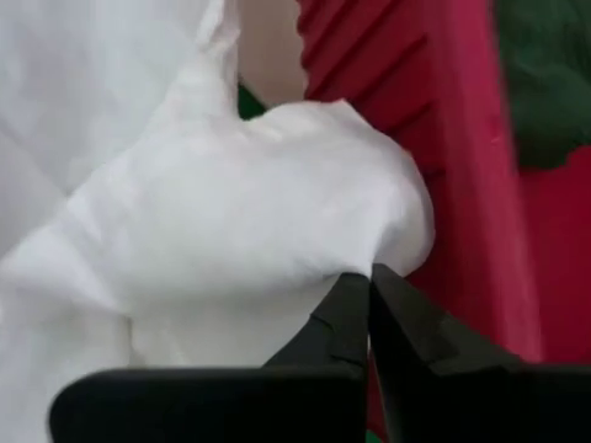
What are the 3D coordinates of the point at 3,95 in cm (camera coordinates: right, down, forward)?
(-18.3, -7.9, 26.0)

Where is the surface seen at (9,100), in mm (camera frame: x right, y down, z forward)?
(-180, -76, 261)

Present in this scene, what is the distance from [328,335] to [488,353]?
0.025m

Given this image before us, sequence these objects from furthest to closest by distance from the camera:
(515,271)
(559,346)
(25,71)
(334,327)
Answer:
(559,346) → (25,71) → (515,271) → (334,327)

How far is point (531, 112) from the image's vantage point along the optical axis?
0.317 meters

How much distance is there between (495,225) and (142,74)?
10.32 inches

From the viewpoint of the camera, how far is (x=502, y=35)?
1.027 feet

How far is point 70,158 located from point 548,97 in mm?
359

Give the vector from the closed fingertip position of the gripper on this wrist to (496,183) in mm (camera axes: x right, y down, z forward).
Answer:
(53, -32, 26)

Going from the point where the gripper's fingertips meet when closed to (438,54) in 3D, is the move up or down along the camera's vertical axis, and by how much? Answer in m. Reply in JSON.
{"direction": "up", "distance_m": 0.083}

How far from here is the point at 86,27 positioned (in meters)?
0.284

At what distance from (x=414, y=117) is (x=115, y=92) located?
8.44 inches

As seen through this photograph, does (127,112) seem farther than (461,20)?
Yes

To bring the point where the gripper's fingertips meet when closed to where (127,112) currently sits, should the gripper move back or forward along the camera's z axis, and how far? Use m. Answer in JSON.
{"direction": "forward", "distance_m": 0.176}

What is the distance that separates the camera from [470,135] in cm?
13.6

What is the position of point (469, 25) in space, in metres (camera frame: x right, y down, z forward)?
(0.064, -0.072, 0.141)

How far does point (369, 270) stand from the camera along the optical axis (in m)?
0.109

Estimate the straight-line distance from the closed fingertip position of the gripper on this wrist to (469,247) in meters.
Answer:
0.056

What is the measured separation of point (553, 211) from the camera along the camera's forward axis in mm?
389

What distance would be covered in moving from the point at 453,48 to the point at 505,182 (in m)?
0.052

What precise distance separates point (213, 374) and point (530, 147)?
0.384m

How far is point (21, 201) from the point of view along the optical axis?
0.255m

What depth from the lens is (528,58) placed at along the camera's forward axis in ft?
1.038

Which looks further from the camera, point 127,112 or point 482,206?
point 127,112

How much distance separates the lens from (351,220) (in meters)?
0.117

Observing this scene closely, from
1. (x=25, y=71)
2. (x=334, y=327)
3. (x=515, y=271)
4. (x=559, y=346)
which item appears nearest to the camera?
(x=334, y=327)

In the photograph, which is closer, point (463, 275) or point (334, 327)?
point (334, 327)
